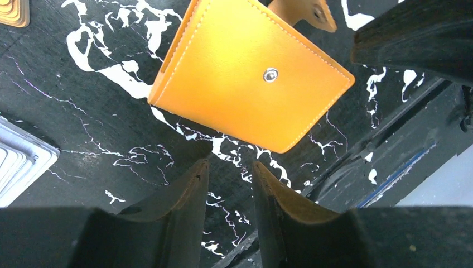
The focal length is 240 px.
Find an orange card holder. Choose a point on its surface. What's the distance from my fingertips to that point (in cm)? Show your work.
Where the fingertips would meet: at (228, 165), depth: about 14.9 cm
Orange card holder: at (249, 80), depth: about 13.7 cm
Forward = object depth - fingertip depth = 13.7 - 14.9 = -1.2 cm
Right of the fingertips: about 1.2 cm
Down from the fingertips: about -4.9 cm
Distance = sqrt(forward^2 + right^2 + down^2) = sqrt((-1.2)^2 + 1.2^2 + (-4.9)^2) = 5.2 cm
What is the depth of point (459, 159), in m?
0.329
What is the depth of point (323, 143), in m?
0.218
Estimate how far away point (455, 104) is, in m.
0.270
